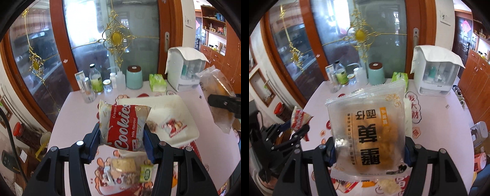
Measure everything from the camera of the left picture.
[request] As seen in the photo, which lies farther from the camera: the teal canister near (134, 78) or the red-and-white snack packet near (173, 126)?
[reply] The teal canister.
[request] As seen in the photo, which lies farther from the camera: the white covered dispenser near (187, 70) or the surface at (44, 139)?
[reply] The surface at (44, 139).
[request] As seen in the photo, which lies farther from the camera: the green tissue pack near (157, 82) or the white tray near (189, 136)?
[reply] The green tissue pack.
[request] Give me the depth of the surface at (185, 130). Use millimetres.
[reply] 331 mm.
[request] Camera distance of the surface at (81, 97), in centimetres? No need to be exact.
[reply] 60 cm.
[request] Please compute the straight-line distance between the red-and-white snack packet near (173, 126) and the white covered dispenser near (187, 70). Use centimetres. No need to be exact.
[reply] 40 cm.
